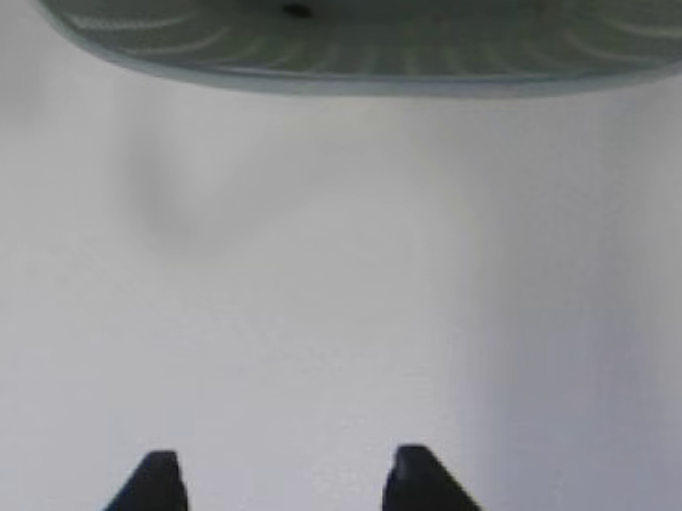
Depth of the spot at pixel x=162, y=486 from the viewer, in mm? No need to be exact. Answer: 102
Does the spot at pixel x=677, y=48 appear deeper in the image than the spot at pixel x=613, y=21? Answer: Nope.
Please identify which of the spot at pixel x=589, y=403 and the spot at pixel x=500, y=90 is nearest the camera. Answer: spot at pixel x=500, y=90
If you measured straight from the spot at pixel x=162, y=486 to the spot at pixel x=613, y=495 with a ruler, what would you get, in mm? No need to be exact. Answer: 195
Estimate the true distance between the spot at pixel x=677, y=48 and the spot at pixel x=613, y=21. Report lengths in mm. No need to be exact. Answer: 53
